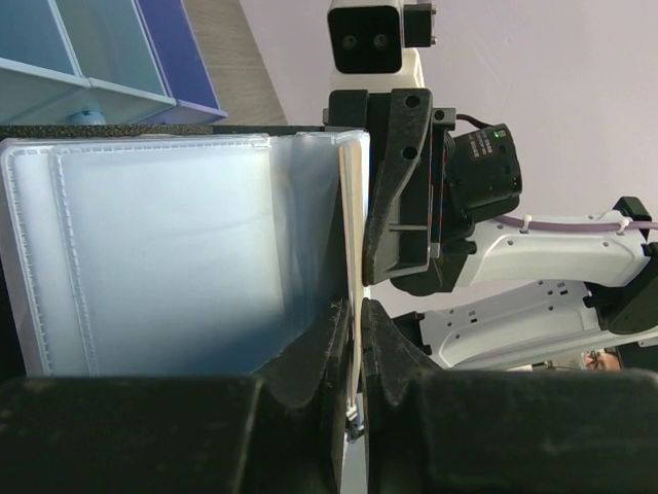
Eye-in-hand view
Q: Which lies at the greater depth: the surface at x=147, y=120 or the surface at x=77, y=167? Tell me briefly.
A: The surface at x=147, y=120, I'd say.
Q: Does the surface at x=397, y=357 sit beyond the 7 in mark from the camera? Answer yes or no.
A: No
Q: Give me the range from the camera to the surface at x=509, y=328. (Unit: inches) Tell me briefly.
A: Approximately 19.4 in.
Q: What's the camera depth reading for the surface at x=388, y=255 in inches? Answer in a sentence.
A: The surface at x=388, y=255 sits about 8.2 in away.
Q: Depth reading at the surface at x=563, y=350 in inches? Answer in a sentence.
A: The depth is 20.9 in.
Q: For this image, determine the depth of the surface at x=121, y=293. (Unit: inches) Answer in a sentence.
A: The camera is 4.8 in from the surface at x=121, y=293.
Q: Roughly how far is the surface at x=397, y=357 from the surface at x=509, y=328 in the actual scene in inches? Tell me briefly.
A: Around 17.8 in, point to point.
